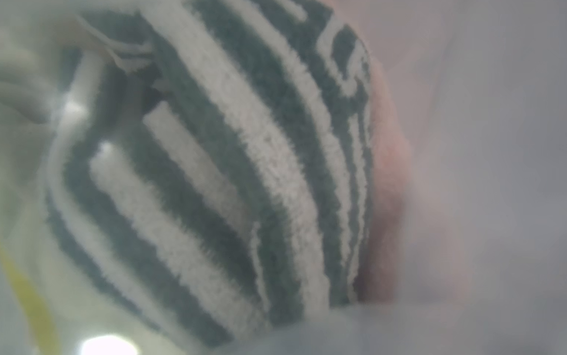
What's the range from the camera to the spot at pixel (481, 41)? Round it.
Relative to the camera, the spot at pixel (481, 41) sits at a depth of 14 cm.
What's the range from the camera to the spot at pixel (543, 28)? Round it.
Relative to the camera, the spot at pixel (543, 28) sits at a depth of 13 cm.
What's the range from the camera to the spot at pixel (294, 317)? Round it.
Relative to the camera, the spot at pixel (294, 317) sits at a depth of 8 cm.
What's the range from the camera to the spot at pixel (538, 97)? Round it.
Relative to the camera, the spot at pixel (538, 97) sits at a depth of 13 cm.
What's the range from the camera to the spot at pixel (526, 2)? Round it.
Relative to the camera, the spot at pixel (526, 2) sits at a depth of 13 cm.
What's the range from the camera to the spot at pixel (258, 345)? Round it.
Relative to the camera, the spot at pixel (258, 345) sits at a depth of 8 cm.
